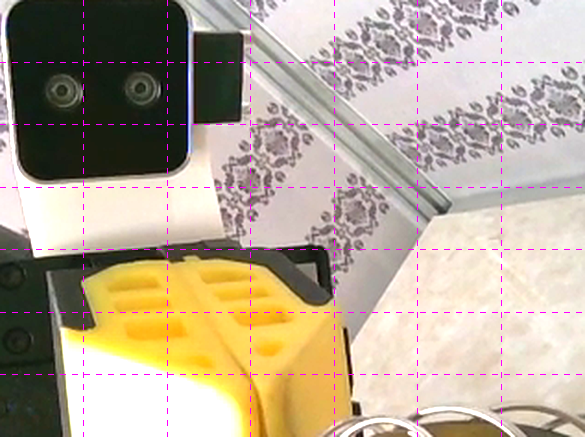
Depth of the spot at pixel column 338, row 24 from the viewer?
roughly 776 mm
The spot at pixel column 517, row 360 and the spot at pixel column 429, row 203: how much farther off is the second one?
roughly 330 mm
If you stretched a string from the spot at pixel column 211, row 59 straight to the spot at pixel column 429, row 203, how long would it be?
roughly 777 mm
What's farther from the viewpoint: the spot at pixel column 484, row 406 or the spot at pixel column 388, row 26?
the spot at pixel column 388, row 26
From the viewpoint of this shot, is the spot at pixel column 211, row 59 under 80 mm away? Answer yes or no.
no
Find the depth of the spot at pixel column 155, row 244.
roughly 186 mm
